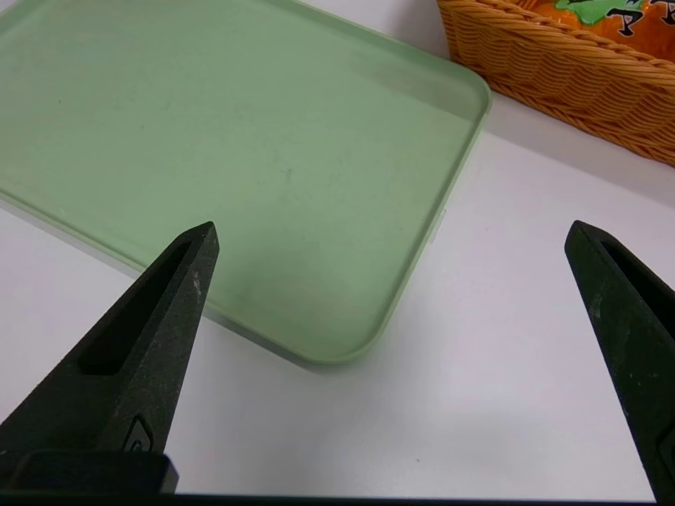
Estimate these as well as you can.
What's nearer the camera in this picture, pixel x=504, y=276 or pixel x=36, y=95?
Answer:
Pixel x=504, y=276 is closer.
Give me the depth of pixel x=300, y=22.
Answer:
About 400 millimetres from the camera.
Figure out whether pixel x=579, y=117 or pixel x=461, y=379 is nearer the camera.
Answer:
I'd say pixel x=461, y=379.
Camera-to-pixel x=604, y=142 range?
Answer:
Close to 357 millimetres.
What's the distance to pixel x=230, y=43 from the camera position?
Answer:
It's about 384 millimetres away.
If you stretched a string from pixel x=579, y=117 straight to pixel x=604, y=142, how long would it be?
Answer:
About 29 millimetres.
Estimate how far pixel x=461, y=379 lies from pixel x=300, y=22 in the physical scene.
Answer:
About 325 millimetres.
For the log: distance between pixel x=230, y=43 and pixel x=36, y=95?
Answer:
It's about 152 millimetres.
